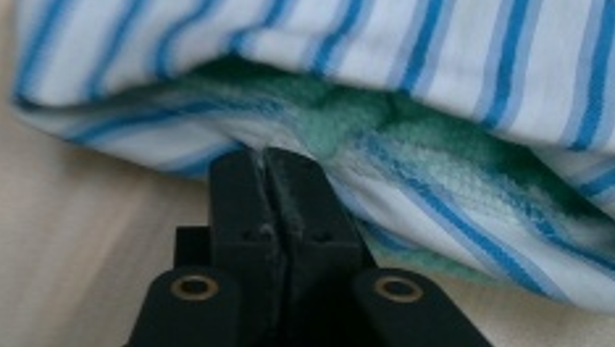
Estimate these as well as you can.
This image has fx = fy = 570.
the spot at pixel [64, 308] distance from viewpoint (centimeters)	11.0
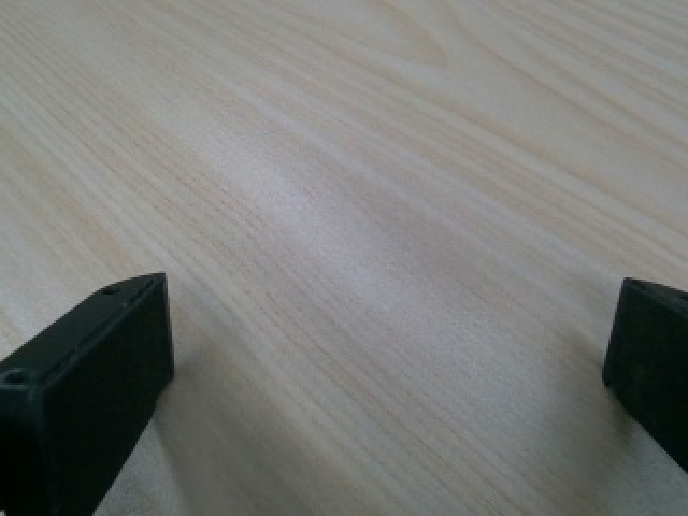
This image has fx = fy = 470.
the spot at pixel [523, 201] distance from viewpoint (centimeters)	11.9
